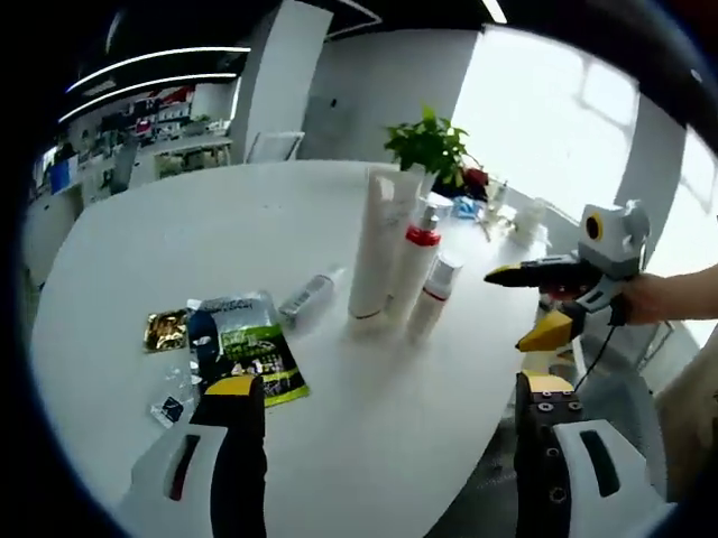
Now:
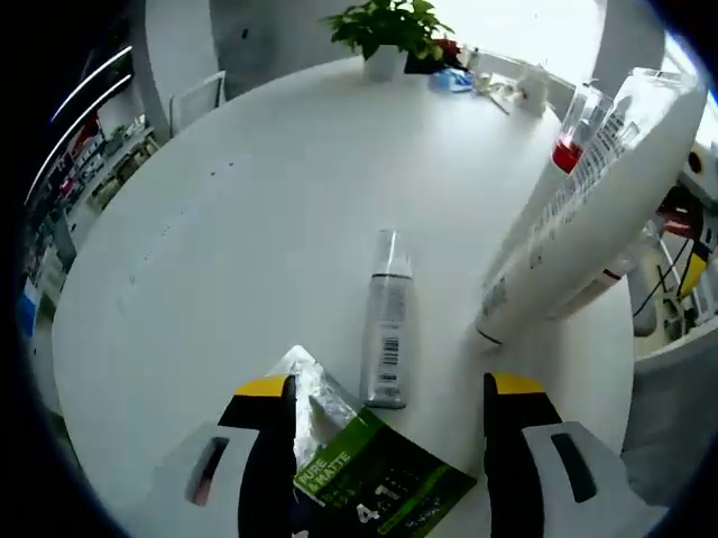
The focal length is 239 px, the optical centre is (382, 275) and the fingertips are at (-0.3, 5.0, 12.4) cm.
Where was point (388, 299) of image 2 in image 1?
[316, 282]
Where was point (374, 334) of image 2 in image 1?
[301, 290]
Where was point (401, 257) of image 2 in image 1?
[336, 274]
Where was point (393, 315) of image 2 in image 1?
[314, 287]
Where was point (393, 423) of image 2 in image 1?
[285, 335]
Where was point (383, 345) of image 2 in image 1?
[302, 293]
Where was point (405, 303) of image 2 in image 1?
[322, 286]
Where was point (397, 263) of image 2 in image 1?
[332, 275]
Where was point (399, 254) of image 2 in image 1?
[336, 273]
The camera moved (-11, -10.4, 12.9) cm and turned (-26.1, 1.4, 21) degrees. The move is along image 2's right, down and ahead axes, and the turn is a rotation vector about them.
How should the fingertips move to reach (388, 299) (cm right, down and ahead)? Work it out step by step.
Same point in image 1: (316, 282)
Lens distortion: small
Without the rotation = (316, 282) rotated by (26.1, -1.4, -21) degrees = (291, 197)
Disparity in y = 197 - 299 = -102 px
Pixels from centre = 197 - 275 = -78 px
Depth = (focal length * move down - pixels from centre * move ahead) / disparity = (239 * (-10.4) - (-78) * 12.9) / (-102) = (-2485.6 - (-1006.2)) / (-102) = -1479.4 / (-102) = 14.5 cm
Right of the camera = (x - centre x) * depth / focal length = (388 - 382) * 14.5 / 239 = 0.4 cm
Down from the camera = (y - centre y) * depth / focal length = (299 - 275) * 14.5 / 239 = 1.5 cm
Offset = (right, down, depth) - fingertips = (0.4, 1.5, 14.5) - (-0.3, 5.0, 12.4) = (0.7, -3.5, 2.1) cm
If I closed now, would that point be between the fingertips? no
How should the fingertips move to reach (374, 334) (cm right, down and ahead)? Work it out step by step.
Same point in image 1: (301, 290)
Lens distortion: small
Without the rotation = (301, 290) rotated by (26.1, -1.4, -21) degrees = (281, 211)
Disparity in y = 211 - 334 = -123 px
Pixels from centre = 211 - 275 = -64 px
Depth = (focal length * move down - pixels from centre * move ahead) / disparity = (239 * (-10.4) - (-64) * 12.9) / (-123) = (-2485.6 - (-825.6)) / (-123) = -1660 / (-123) = 13.5 cm
Right of the camera = (x - centre x) * depth / focal length = (374 - 382) * 13.5 / 239 = -0.5 cm
Down from the camera = (y - centre y) * depth / focal length = (334 - 275) * 13.5 / 239 = 3.3 cm
Offset = (right, down, depth) - fingertips = (-0.5, 3.3, 13.5) - (-0.3, 5.0, 12.4) = (-0.2, -1.7, 1.1) cm
If I closed now, would that point be between the fingertips? maybe
